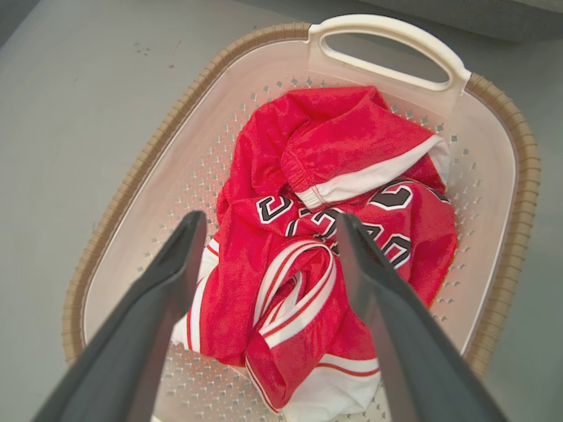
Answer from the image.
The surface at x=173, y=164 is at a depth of 10 in.
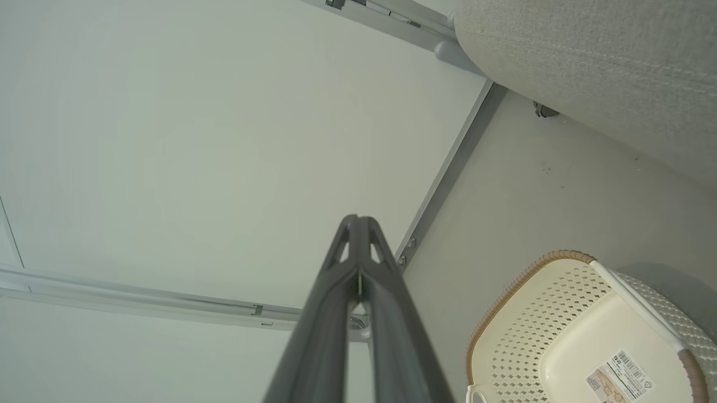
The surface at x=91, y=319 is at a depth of 33 in.
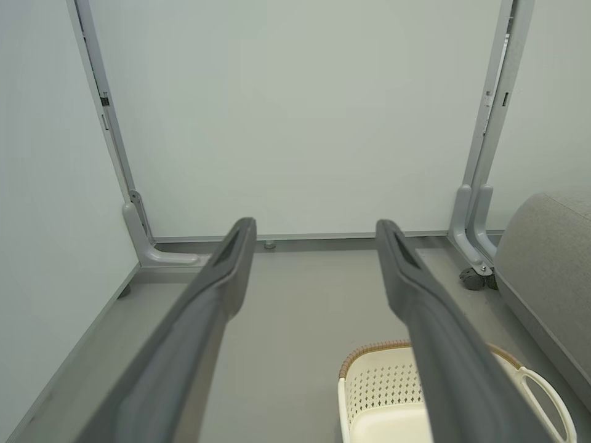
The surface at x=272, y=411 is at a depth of 22 in.
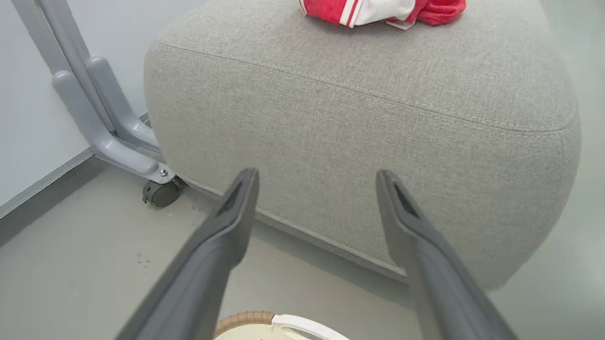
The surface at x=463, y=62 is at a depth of 11 in.
